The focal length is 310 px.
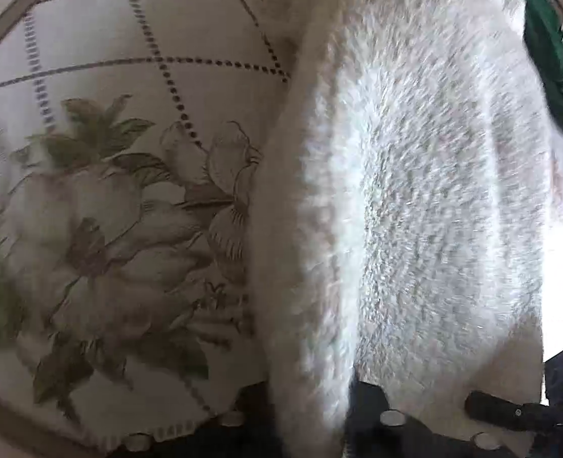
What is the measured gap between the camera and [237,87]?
160 millimetres

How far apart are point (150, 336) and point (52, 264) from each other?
60mm

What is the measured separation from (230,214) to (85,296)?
0.268 ft

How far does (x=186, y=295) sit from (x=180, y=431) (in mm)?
73

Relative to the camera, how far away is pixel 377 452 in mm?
60

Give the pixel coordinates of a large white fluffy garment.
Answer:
[419,197]

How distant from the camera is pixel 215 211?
5.95 inches

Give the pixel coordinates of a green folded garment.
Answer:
(556,55)

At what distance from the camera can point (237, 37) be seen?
0.161 m

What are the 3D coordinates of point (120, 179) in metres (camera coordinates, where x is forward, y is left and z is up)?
(0.134, 0.077, 0.026)

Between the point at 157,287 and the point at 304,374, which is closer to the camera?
the point at 304,374

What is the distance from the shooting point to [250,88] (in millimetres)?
163

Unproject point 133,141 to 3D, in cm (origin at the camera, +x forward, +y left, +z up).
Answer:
(13.7, 7.2, 4.5)

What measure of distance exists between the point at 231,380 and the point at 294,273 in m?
0.094

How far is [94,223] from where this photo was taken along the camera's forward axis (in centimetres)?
12.7

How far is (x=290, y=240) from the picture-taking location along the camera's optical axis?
8.6 cm

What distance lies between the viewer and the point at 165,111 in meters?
0.144

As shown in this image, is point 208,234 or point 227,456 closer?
point 227,456

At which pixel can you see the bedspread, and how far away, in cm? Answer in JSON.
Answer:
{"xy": [115, 218], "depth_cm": 13.2}
